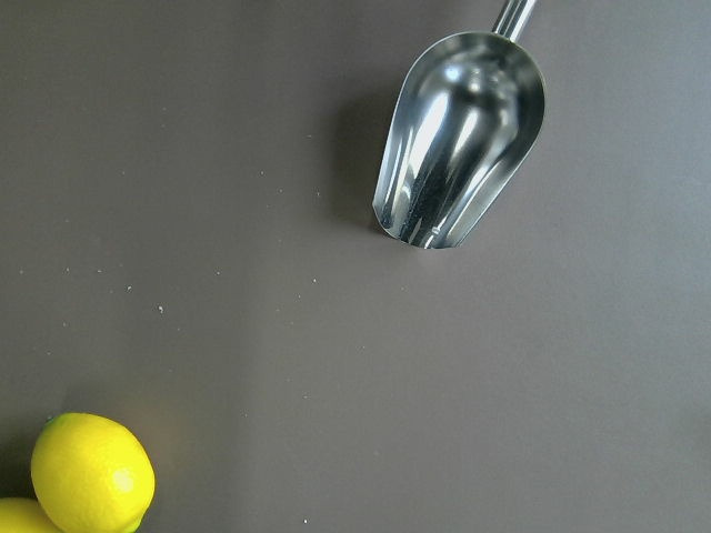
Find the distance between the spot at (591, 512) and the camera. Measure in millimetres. 396
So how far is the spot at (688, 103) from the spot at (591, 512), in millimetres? 320
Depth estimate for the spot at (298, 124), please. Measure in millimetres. 373
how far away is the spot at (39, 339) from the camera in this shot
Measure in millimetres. 371
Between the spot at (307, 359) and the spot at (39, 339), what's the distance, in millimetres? 194
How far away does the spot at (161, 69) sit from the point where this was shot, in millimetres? 367
